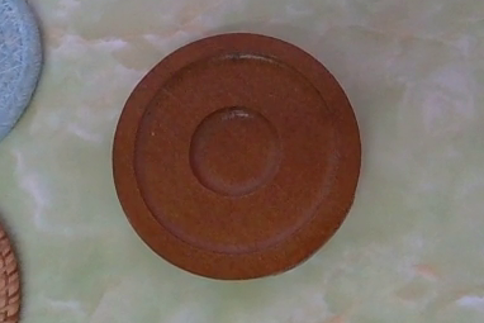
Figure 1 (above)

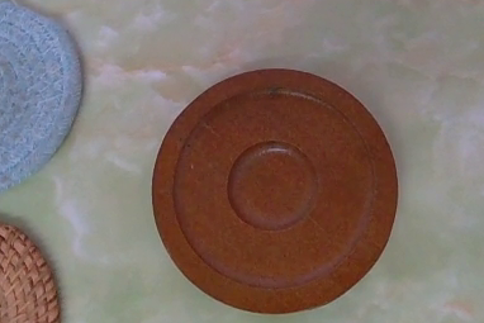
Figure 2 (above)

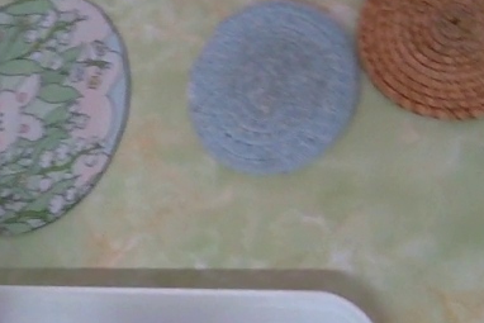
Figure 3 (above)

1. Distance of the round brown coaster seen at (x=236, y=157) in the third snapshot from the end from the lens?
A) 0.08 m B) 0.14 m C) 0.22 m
C) 0.22 m
